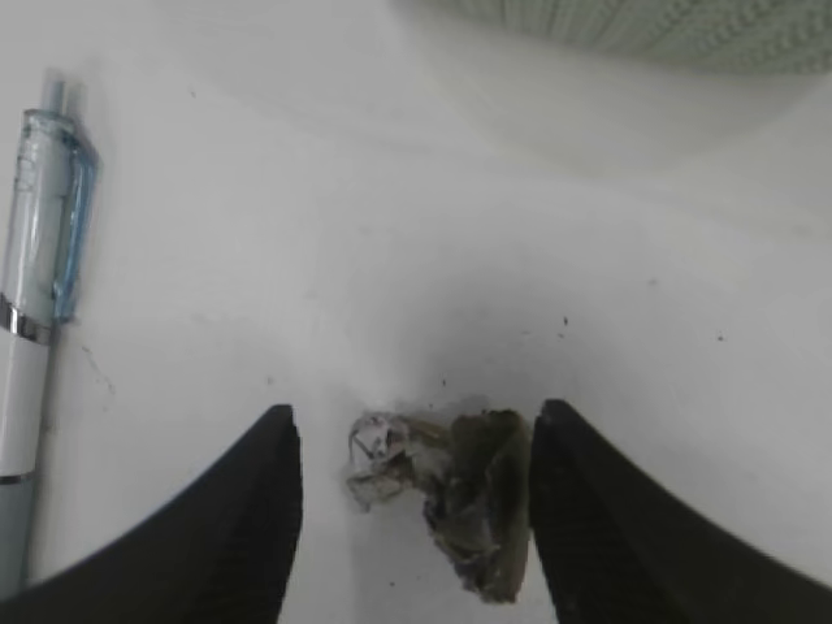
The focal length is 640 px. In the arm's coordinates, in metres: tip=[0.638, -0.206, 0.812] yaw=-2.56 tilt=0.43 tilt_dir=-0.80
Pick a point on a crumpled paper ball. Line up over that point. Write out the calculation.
Crumpled paper ball: pixel (449, 501)
Going straight down, the gripper lands at: (419, 396)
Error right in the image: about 0.006 m
Error up in the image: about -0.014 m
Image right, in the arm's axes = (cos(yaw), sin(yaw)) = (cos(-2.56), sin(-2.56)) = (-0.836, -0.549)
Image up, in the arm's axes = (-sin(yaw), cos(yaw)) = (0.549, -0.836)
Move = error right * image right + error up * image up = 0.006 * (-0.836, -0.549) + (-0.014) * (0.549, -0.836) = (-0.013, 0.008) m
Target = tip + move = (0.638, -0.206) + (-0.013, 0.008) = (0.625, -0.198) m
Distance to move = sqrt((-0.013)^2 + 0.008^2) = 0.015 m
Lined up to begin with (within 0.02 m)? 0.015 < 0.02, so yes
